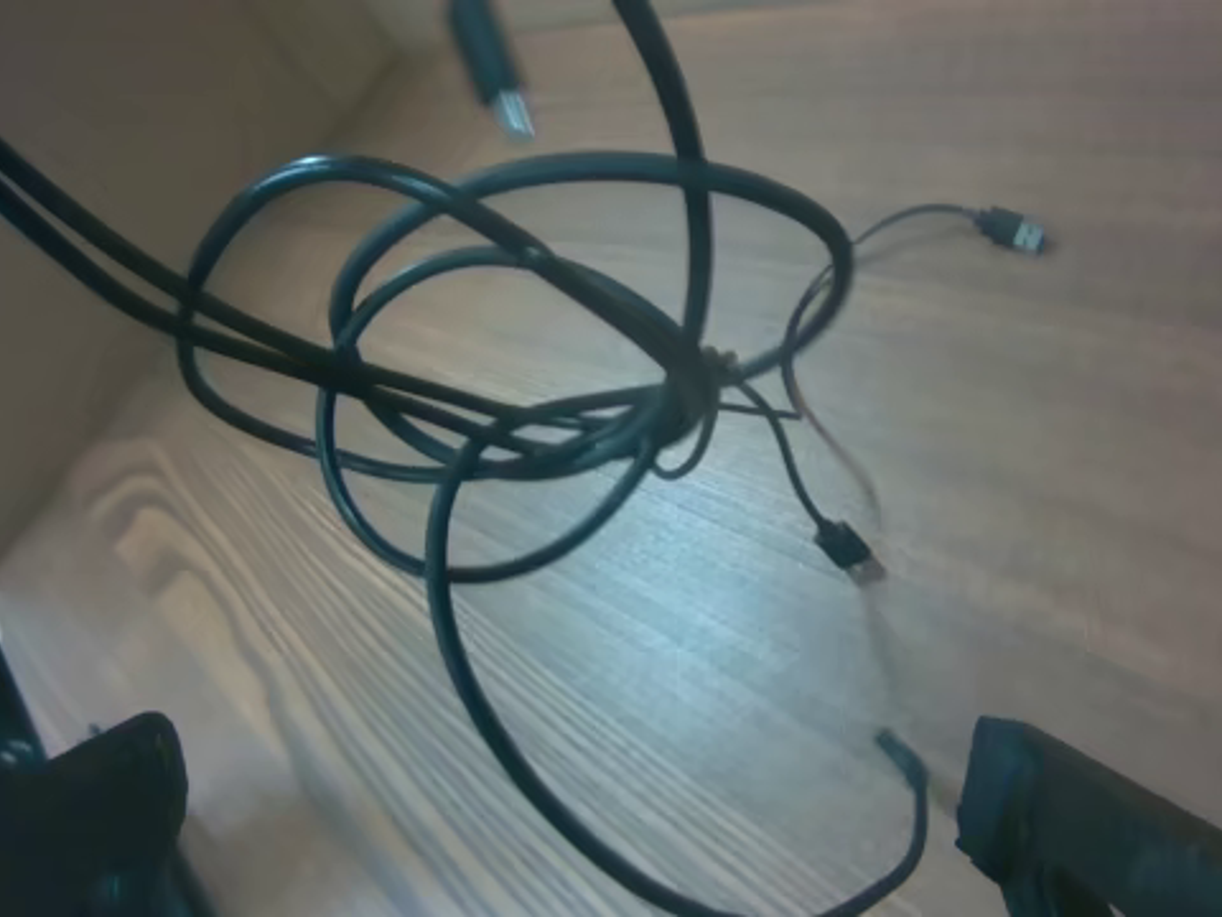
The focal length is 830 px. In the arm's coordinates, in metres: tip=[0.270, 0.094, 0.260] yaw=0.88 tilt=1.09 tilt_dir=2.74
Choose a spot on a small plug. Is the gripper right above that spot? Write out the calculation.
Small plug: pixel (1006, 227)
Where the gripper would land: below the image
Gap right in the image: about 0.096 m
Gap up in the image: about 0.314 m
Image right, in the arm's axes = (cos(yaw), sin(yaw)) = (cos(0.88), sin(0.88)) = (0.637, 0.771)
Image up, in the arm's axes = (-sin(yaw), cos(yaw)) = (-0.771, 0.637)
Move = gap right * image right + gap up * image up = 0.096 * (0.637, 0.771) + 0.314 * (-0.771, 0.637) = (-0.181, 0.274) m
Target = tip + move = (0.270, 0.094) + (-0.181, 0.274) = (0.089, 0.368) m
Length of the move = sqrt((-0.181)^2 + 0.274^2) = 0.328 m
Lined up (within 0.02 m)? 0.328 >= 0.02, so no
